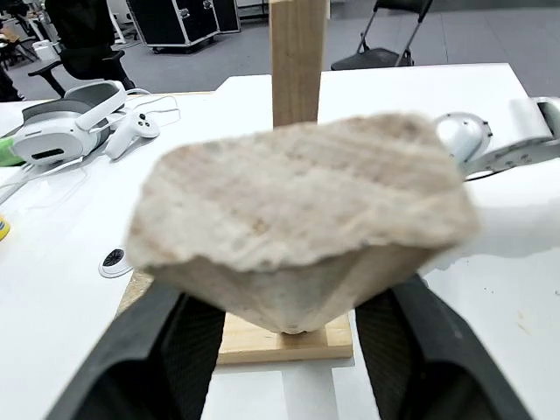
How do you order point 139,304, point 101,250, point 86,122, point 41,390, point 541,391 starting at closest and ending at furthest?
point 139,304
point 541,391
point 41,390
point 101,250
point 86,122

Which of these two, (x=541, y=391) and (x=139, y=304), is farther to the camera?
(x=541, y=391)

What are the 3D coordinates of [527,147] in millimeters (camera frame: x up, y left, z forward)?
(72, -215, 235)

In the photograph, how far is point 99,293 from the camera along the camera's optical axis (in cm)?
32.7

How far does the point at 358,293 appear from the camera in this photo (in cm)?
6.1

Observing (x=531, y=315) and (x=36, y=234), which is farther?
(x=36, y=234)

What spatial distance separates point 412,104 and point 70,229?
648mm

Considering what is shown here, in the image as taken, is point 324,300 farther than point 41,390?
No

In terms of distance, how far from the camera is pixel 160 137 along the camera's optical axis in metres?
0.59

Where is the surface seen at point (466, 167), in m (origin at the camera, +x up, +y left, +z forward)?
(0.059, -0.173, 0.254)

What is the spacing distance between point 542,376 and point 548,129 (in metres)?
0.21

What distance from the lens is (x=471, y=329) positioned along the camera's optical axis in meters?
0.06

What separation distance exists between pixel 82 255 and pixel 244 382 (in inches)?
11.99

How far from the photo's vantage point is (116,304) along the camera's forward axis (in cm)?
31.3

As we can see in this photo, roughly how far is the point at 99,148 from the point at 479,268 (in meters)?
0.73

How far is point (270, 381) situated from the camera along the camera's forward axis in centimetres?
23.0

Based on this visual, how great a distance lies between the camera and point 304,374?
9.09 inches

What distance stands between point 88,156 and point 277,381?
0.62 m

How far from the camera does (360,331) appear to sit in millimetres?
87

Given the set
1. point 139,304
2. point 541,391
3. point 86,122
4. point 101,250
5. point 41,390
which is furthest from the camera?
point 86,122

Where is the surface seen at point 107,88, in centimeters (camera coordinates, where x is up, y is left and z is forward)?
(34.0, 43.3, 64.4)

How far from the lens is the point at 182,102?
0.70 m

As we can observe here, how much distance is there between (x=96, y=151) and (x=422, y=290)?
0.71 meters
